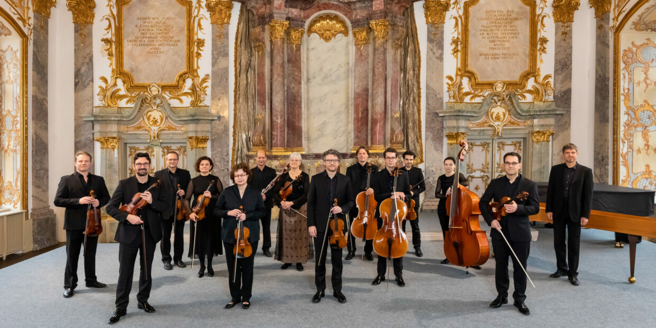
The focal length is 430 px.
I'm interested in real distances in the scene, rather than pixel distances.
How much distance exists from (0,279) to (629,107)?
33.7 ft

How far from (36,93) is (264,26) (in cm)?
439

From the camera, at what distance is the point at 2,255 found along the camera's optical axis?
637 centimetres

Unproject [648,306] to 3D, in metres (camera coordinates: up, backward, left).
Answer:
(-1.37, -4.15, -3.08)

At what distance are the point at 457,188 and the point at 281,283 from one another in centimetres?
222

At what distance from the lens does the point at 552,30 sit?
8.89m

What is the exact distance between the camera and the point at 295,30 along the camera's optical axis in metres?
9.22

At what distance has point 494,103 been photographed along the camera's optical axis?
9.08m

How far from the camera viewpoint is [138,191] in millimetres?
3869

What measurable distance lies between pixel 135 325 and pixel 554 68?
349 inches

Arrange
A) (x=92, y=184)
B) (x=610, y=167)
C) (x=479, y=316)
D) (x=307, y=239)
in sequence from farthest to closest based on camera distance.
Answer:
(x=610, y=167)
(x=307, y=239)
(x=92, y=184)
(x=479, y=316)

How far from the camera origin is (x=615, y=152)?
8.12 metres

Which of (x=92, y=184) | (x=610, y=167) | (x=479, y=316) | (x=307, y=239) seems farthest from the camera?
(x=610, y=167)

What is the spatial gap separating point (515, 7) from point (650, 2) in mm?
2371

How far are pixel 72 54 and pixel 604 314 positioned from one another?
9295 millimetres

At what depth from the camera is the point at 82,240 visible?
462cm

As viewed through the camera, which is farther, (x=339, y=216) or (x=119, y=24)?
(x=119, y=24)

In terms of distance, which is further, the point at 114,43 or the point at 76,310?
the point at 114,43

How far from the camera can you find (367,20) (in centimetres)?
923

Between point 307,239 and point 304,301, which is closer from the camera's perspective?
point 304,301

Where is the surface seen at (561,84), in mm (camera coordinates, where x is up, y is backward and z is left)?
(1634, -8852, -4794)

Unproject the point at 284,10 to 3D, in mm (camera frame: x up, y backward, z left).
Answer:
(3204, -8992, 899)

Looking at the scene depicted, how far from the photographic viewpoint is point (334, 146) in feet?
31.6
